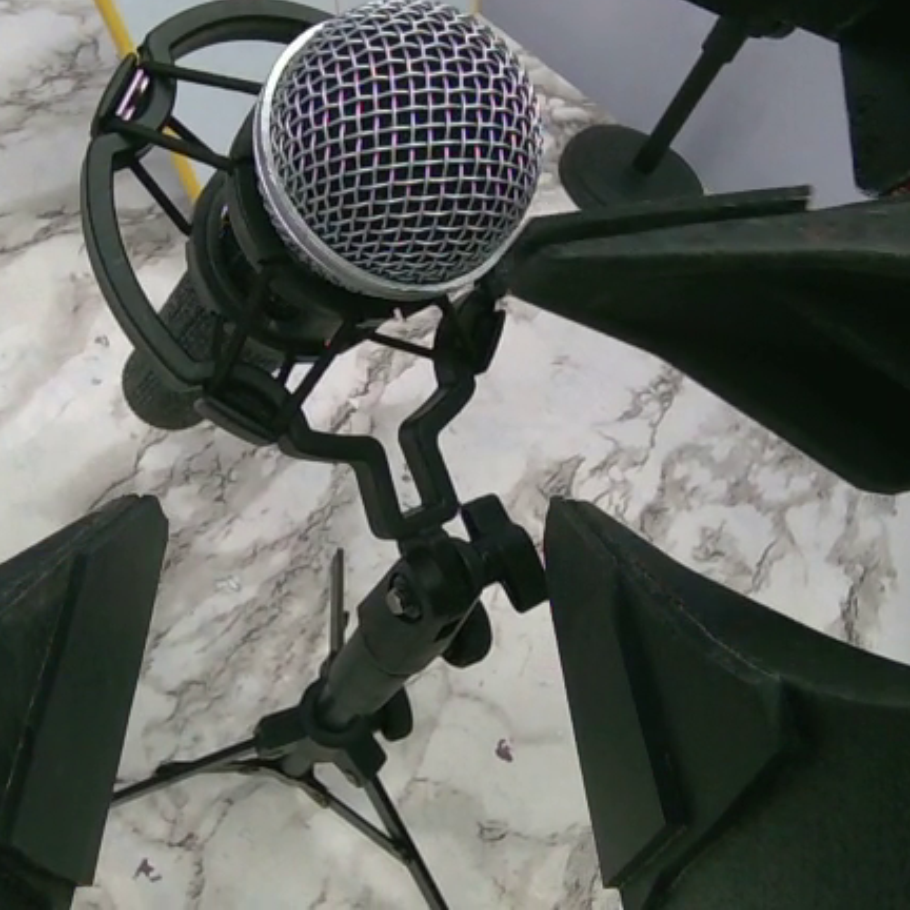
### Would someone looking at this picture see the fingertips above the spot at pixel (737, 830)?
yes

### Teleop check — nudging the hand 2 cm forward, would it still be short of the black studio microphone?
yes

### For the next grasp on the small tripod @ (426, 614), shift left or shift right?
right

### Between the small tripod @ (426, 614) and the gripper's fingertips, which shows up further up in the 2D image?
the gripper's fingertips

